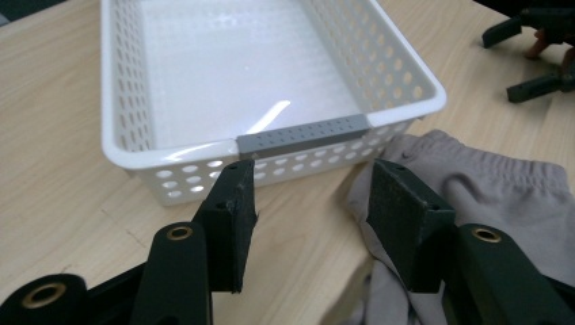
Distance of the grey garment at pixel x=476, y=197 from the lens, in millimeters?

179mm

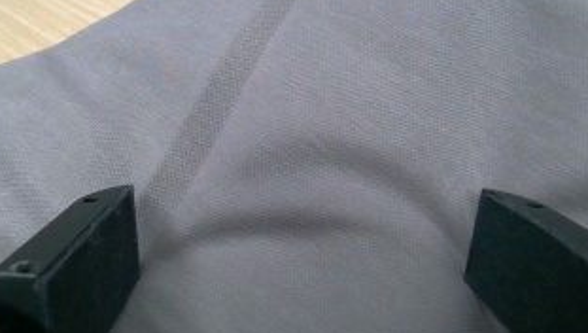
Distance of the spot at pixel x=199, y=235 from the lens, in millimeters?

102mm

